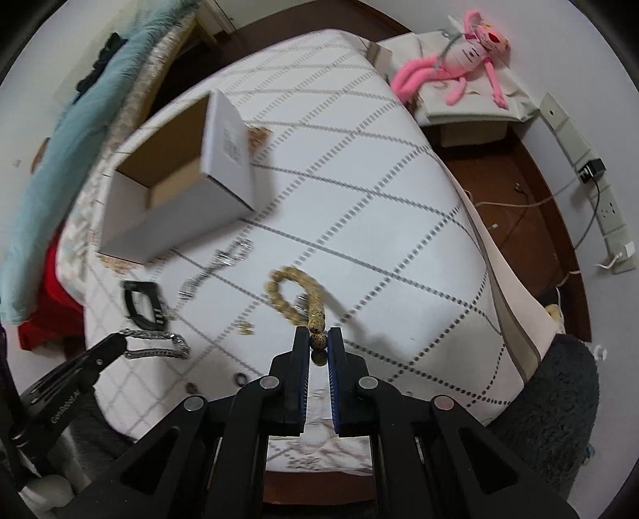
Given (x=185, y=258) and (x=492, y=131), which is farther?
(x=492, y=131)

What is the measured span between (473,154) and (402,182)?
0.636 meters

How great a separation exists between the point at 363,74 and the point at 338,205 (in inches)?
7.11

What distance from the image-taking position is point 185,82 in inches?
45.40

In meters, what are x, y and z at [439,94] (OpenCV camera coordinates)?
(0.308, -0.444, 0.443)

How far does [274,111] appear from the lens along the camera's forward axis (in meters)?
0.240

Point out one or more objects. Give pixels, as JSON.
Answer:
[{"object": "bead bracelet", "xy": [294, 296]}, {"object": "silver chain", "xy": [156, 343]}]

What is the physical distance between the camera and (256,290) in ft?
0.667

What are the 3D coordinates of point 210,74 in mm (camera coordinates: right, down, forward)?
(-679, -1255, 1076)

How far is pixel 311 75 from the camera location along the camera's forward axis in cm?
23.8

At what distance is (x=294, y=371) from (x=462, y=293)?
135 mm

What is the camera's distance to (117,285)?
0.272m

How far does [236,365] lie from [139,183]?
0.917 ft

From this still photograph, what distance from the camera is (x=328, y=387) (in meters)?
0.173

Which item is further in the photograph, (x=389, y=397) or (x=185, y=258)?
(x=185, y=258)

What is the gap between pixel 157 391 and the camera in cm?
22.0

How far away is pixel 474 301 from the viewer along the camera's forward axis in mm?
151

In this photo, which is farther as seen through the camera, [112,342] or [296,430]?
[112,342]
